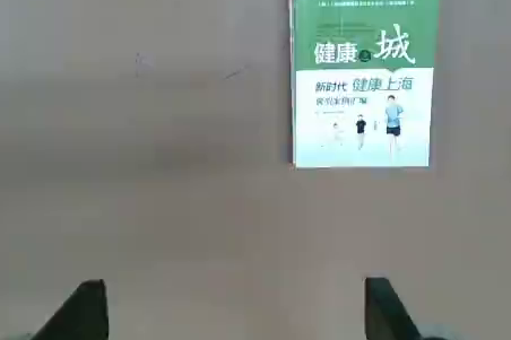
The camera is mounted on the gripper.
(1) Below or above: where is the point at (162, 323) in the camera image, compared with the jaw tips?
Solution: Below
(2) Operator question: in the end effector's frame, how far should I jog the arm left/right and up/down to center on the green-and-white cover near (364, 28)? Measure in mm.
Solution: 129 mm right, 130 mm up
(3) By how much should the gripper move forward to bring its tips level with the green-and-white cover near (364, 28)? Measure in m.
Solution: Roughly 0.393 m
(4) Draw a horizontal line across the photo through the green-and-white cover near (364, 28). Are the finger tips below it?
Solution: Yes
